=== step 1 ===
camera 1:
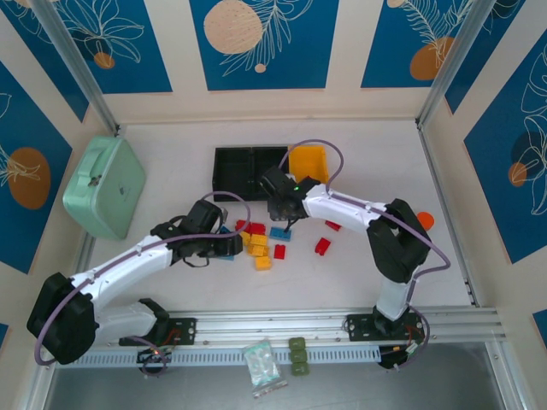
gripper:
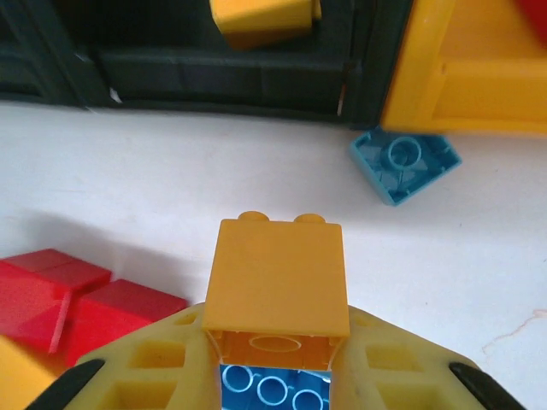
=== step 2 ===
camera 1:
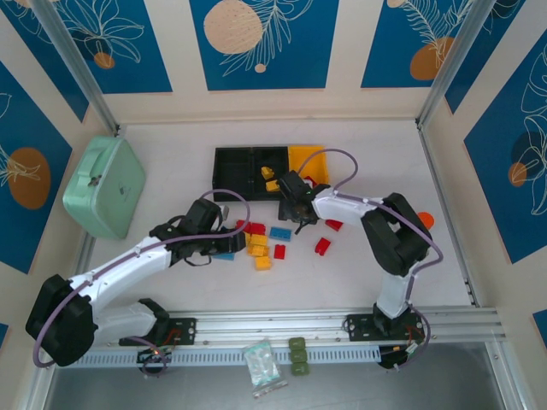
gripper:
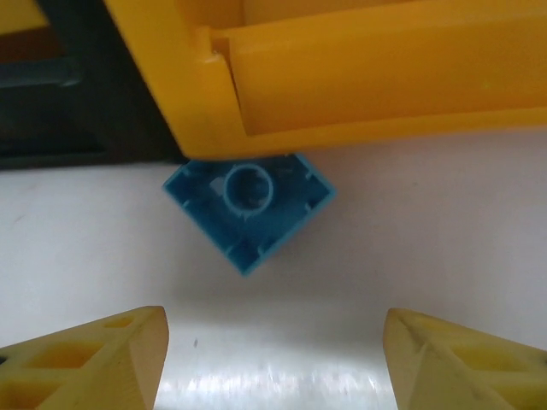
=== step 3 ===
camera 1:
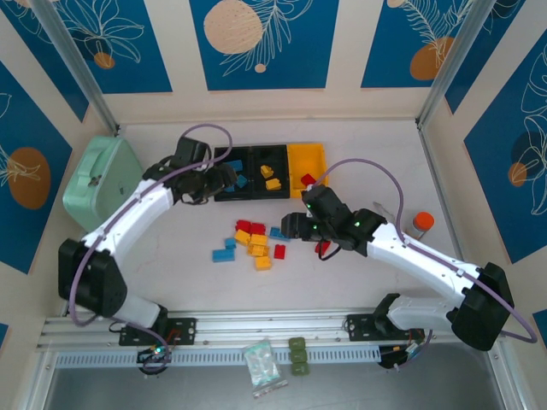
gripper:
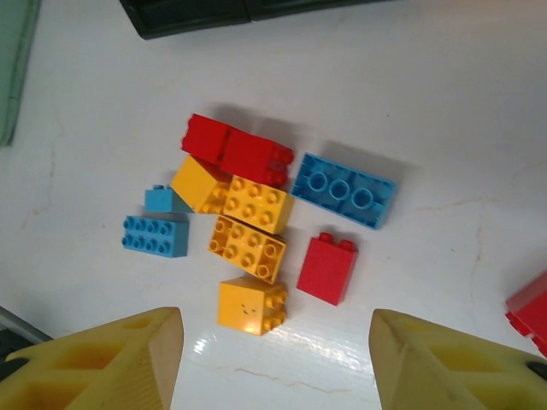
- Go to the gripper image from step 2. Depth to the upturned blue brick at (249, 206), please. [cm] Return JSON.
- {"answer_cm": 9.6}
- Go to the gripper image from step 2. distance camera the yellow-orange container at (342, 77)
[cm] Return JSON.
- {"answer_cm": 6.1}
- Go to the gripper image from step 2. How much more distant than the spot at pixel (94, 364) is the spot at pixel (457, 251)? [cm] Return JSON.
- {"answer_cm": 3.6}
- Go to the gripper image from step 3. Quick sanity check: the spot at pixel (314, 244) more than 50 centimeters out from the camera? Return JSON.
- {"answer": false}
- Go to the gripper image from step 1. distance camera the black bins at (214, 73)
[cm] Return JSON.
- {"answer_cm": 12.6}
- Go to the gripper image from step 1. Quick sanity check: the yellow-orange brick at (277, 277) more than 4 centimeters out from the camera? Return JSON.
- {"answer": true}
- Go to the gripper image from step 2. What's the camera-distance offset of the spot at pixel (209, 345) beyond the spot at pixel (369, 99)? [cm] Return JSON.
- {"answer_cm": 4.6}
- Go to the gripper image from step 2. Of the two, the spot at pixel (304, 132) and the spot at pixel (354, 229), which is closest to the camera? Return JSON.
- {"answer": "spot at pixel (304, 132)"}
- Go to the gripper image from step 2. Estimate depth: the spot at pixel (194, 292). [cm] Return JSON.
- {"answer_cm": 11.0}
